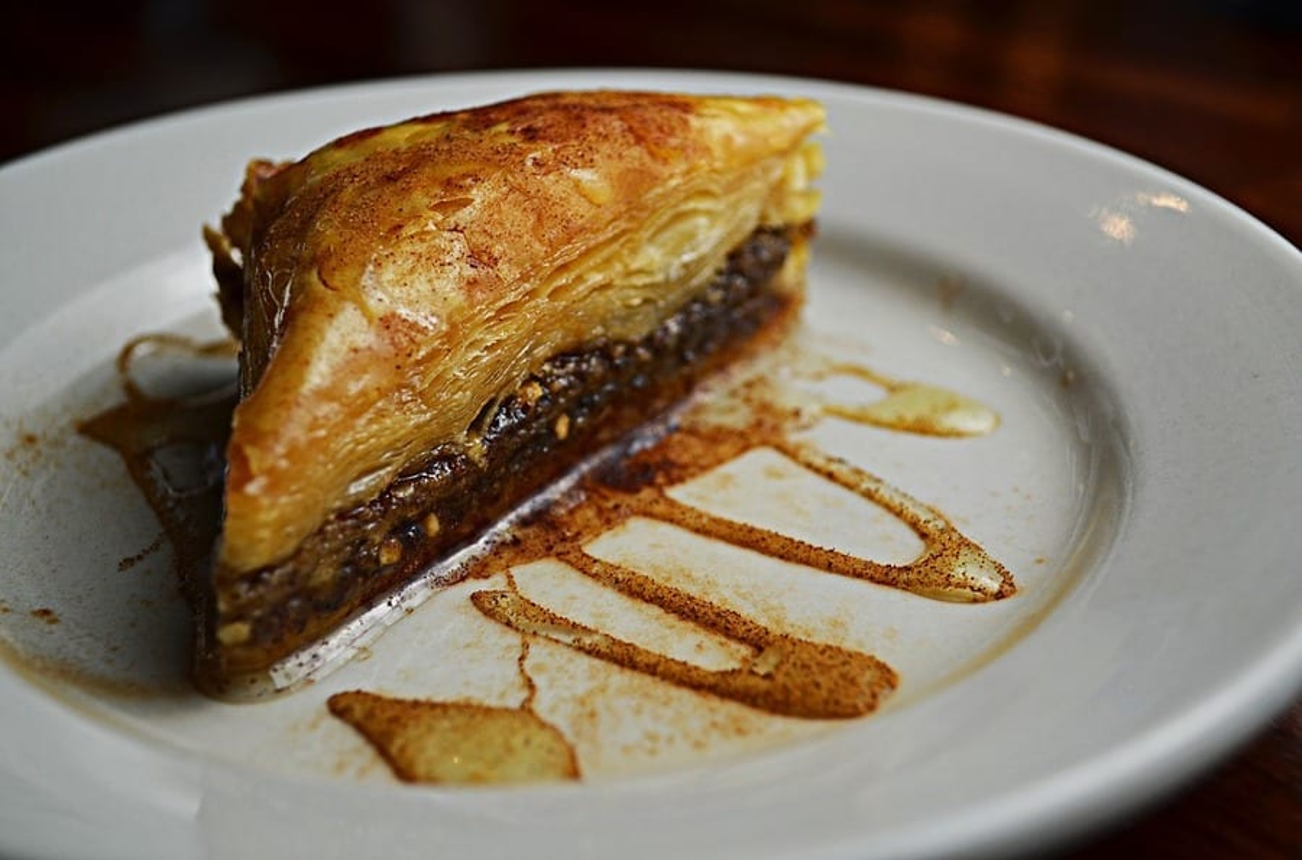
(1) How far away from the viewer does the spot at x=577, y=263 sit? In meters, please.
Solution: 0.241 meters
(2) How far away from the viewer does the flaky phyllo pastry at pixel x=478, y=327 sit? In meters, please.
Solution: 0.229 meters
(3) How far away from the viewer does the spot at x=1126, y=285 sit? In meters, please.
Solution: 0.258 meters
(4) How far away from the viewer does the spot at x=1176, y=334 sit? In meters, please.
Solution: 0.244 meters
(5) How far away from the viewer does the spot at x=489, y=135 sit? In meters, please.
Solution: 0.243 meters
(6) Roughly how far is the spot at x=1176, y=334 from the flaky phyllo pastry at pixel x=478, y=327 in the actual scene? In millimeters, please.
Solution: 86 millimeters
